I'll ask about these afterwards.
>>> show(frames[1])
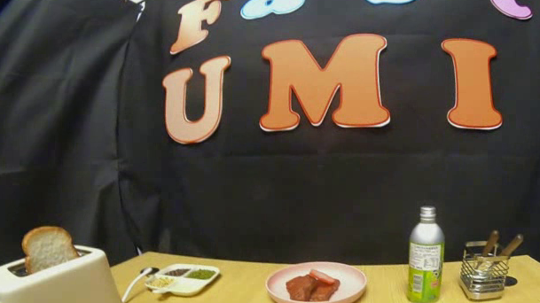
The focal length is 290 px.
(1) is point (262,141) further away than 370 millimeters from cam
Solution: yes
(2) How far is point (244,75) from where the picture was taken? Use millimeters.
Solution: 934
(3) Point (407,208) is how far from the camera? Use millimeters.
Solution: 703
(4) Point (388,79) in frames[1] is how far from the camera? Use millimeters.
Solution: 737
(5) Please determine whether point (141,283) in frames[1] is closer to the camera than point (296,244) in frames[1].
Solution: yes
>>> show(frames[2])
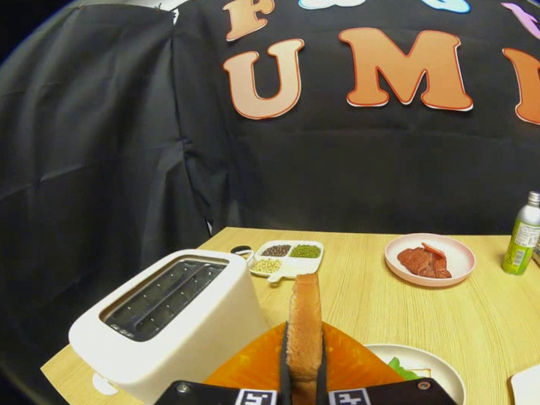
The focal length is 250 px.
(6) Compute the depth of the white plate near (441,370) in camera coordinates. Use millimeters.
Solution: 168
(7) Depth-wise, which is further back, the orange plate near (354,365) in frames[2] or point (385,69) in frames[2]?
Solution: point (385,69) in frames[2]
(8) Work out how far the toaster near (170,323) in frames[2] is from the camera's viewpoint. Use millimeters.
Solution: 161
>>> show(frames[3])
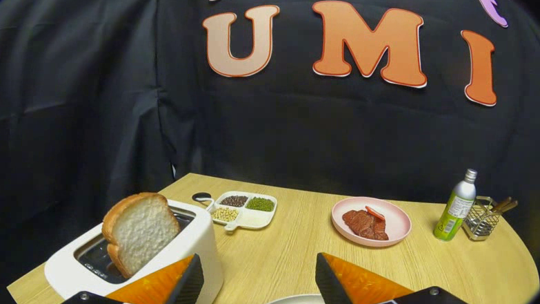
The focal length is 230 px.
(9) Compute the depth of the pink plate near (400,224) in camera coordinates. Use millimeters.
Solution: 479
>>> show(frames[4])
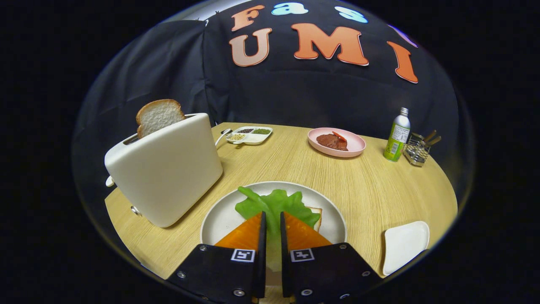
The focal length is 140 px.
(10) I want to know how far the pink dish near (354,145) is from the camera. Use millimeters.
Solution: 437
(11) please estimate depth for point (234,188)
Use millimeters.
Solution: 284
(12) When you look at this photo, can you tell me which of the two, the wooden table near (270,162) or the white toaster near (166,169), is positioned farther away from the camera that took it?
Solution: wooden table
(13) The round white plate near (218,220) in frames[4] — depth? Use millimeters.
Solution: 183
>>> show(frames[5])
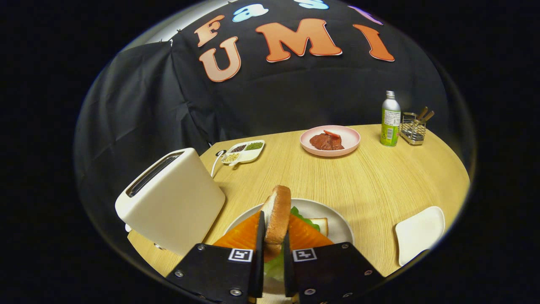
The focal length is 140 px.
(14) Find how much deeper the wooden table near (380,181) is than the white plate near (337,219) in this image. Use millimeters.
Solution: 63
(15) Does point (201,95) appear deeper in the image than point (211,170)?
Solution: yes
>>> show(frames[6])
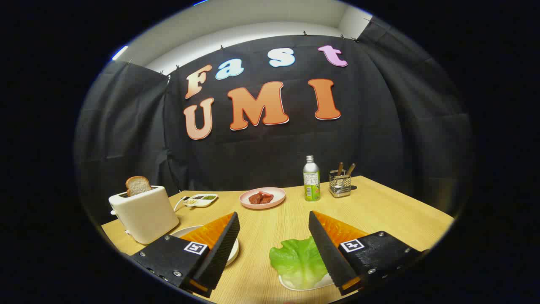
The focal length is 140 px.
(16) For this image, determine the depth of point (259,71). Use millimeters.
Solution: 766
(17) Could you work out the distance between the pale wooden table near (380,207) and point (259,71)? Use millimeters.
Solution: 1081
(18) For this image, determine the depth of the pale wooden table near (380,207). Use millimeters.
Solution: 343
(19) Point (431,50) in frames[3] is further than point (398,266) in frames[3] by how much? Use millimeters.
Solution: 169
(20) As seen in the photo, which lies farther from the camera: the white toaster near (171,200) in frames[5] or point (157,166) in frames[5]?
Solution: point (157,166) in frames[5]
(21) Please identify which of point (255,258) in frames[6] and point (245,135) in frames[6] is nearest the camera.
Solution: point (255,258) in frames[6]
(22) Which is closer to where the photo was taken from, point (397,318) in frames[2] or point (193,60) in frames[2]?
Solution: point (397,318) in frames[2]
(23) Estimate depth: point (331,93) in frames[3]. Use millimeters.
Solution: 706
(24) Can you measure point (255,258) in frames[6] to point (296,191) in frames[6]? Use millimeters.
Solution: 472
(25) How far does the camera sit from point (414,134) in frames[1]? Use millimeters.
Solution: 704
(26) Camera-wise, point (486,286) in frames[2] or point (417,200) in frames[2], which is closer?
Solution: point (486,286) in frames[2]
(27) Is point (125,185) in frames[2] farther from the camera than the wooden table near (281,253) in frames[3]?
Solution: yes
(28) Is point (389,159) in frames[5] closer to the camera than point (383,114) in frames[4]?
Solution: yes
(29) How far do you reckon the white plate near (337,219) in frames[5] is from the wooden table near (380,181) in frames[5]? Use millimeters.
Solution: 164
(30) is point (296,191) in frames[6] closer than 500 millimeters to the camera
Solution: no
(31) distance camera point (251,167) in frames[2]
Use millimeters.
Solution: 942
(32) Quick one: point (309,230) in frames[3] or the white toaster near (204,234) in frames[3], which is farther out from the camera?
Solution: point (309,230) in frames[3]
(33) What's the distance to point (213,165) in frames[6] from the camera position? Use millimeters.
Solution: 940
